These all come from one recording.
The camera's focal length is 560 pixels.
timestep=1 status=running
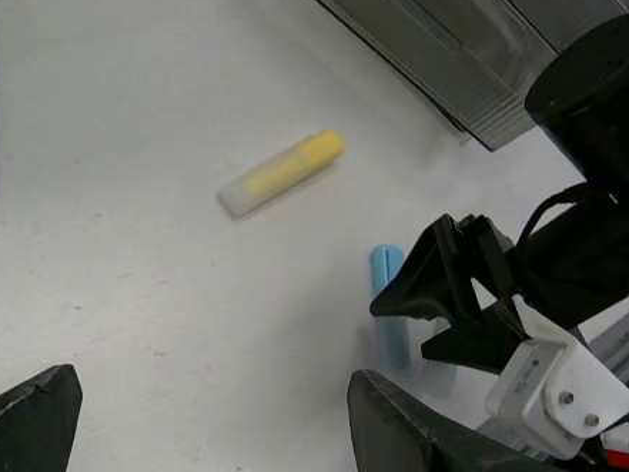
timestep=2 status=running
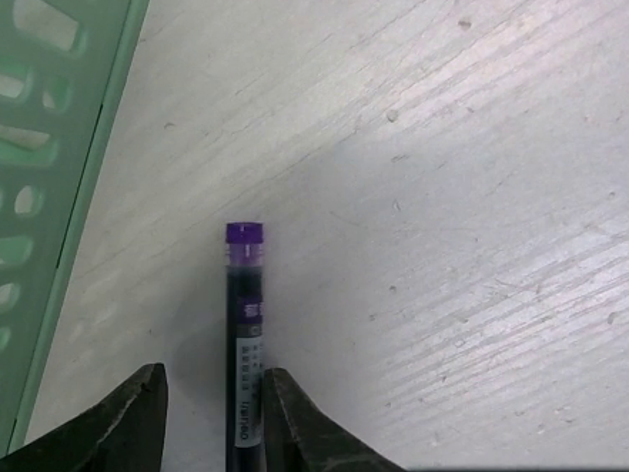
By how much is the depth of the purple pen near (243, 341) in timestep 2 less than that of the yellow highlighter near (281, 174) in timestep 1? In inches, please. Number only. 10.6
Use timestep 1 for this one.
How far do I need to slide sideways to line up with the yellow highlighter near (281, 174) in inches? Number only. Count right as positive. +1.6
